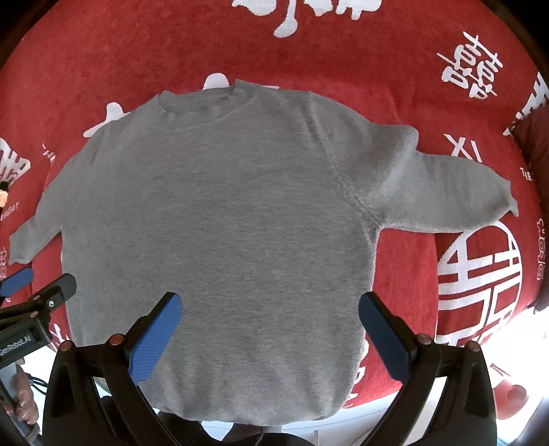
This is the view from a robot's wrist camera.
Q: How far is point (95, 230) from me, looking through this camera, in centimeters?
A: About 20.2 cm.
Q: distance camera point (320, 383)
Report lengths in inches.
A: About 7.2 in.
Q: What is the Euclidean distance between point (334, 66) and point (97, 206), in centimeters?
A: About 38.2 cm.
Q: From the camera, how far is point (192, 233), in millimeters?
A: About 202 mm.
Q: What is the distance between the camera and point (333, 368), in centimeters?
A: About 18.4 cm.
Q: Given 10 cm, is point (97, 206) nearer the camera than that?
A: No.
